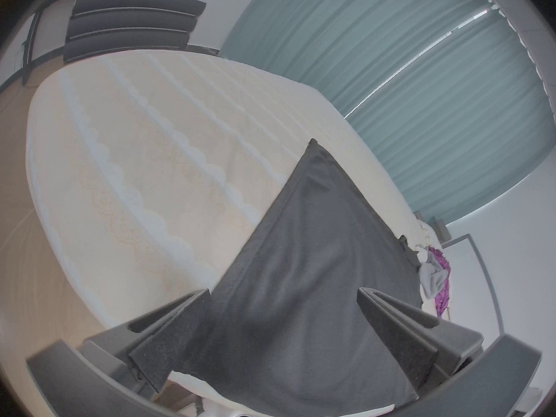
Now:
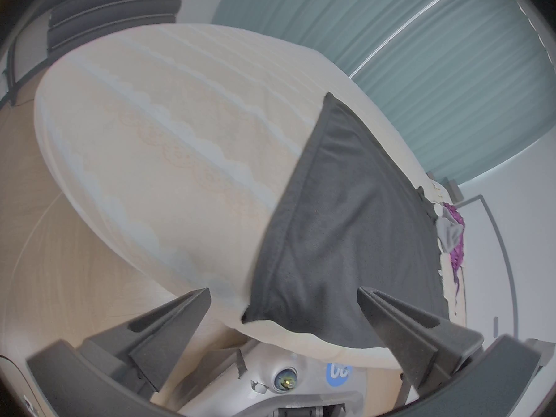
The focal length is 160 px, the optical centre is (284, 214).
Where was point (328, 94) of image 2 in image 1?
[312, 140]
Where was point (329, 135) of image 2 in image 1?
[302, 190]
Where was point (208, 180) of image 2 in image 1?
[148, 258]
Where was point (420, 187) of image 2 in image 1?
[403, 236]
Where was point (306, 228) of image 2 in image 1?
[247, 310]
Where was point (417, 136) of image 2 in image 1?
[406, 175]
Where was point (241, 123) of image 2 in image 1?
[195, 188]
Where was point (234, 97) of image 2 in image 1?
[197, 153]
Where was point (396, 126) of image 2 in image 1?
[387, 166]
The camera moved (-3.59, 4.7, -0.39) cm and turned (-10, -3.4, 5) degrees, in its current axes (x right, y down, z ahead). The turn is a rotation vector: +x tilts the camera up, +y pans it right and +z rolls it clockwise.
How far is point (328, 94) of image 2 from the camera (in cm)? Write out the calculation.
In image 1: (312, 140)
Lens distortion: too large to triangulate
Depth by eye ~ 30.8 cm
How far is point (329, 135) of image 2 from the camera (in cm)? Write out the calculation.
In image 1: (302, 190)
Lens distortion: too large to triangulate
Depth by eye ~ 22.0 cm
